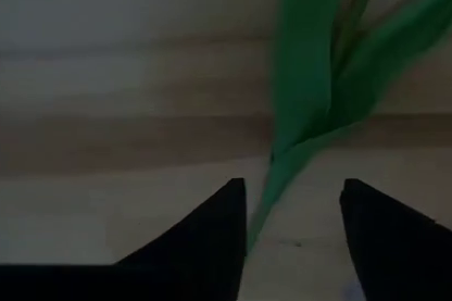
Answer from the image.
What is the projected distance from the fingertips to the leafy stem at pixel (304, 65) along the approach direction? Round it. ~1 centimeter.
